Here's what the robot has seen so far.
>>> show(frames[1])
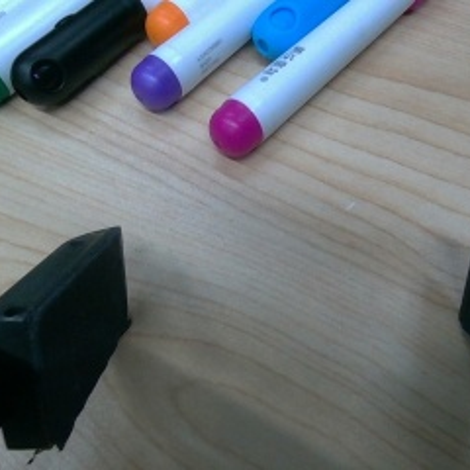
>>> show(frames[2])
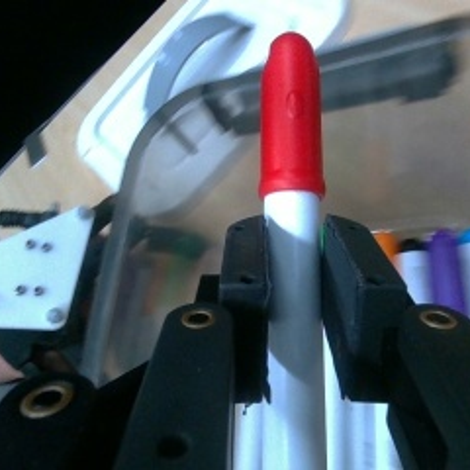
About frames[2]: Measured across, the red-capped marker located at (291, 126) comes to 1.6 centimetres.
